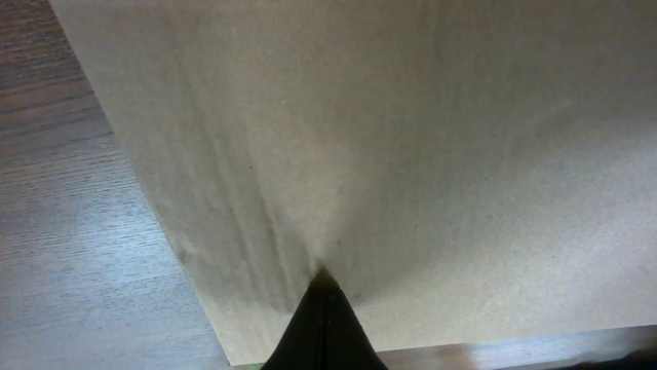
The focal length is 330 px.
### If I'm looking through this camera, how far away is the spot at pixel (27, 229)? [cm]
The range from the camera to the spot at pixel (27, 229) is 19.6 cm.

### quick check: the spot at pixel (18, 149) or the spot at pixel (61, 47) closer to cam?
From the camera's viewpoint, the closer of the spot at pixel (18, 149) and the spot at pixel (61, 47) is the spot at pixel (61, 47).

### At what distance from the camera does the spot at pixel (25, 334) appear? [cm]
The z-distance from the camera to the spot at pixel (25, 334) is 24.7 cm.

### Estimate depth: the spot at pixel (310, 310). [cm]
Along the camera's viewing axis, the spot at pixel (310, 310) is 7.6 cm out.

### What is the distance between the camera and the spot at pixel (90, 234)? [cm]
The depth of the spot at pixel (90, 234) is 20.1 cm.

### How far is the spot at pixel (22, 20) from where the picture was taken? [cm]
The distance between the lens and the spot at pixel (22, 20) is 13.9 cm.

